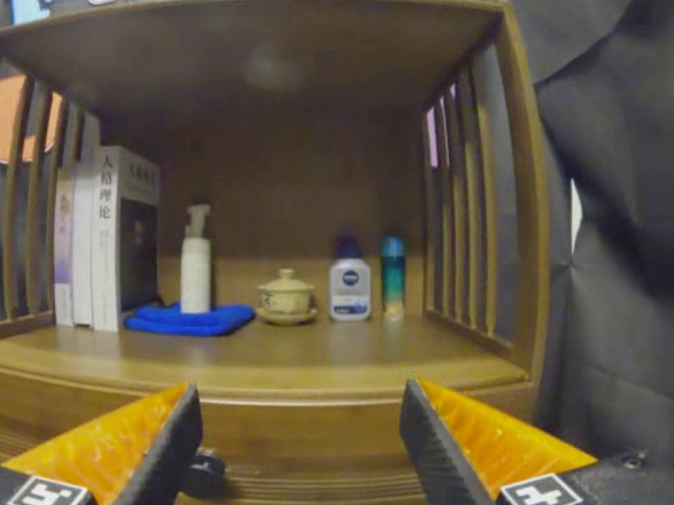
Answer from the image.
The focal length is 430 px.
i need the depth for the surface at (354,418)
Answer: 31.1 cm, roughly.
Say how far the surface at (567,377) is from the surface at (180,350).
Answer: 86.8 cm or so.
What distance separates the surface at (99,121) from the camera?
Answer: Depth: 62.0 cm.
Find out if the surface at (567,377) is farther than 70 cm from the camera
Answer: yes
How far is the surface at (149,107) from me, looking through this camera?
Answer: Depth: 59.4 cm.
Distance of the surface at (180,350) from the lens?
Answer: It's 43.7 cm away.
